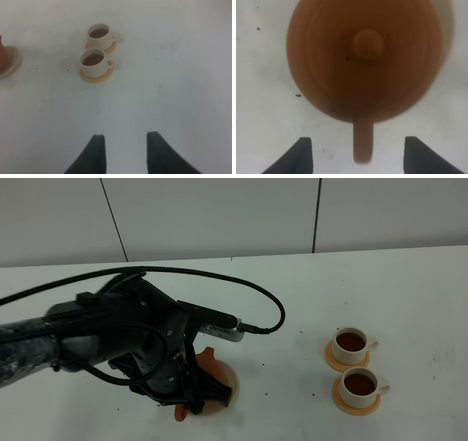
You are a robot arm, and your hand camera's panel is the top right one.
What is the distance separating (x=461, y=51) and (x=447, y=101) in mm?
38

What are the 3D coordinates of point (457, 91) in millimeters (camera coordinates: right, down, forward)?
(79, 4, 167)

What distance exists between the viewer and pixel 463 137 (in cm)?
17.6

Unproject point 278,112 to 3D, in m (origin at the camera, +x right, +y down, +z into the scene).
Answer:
(-0.064, 0.024, 0.194)

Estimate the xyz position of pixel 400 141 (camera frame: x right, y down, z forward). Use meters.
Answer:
(0.041, 0.047, 0.185)

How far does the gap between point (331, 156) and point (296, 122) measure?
0.141 feet

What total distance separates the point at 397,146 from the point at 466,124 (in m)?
0.056

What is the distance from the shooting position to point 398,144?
0.186m

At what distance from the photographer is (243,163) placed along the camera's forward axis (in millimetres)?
212

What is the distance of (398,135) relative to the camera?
7.24 inches

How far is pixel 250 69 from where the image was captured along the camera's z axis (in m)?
0.186

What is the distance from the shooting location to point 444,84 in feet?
0.548

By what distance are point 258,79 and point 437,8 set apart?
0.493 ft

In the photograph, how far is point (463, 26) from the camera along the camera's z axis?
0.154 metres

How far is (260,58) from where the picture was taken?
18.2cm

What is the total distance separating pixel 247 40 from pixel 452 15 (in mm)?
156

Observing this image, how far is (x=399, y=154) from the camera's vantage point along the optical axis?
18.8 cm
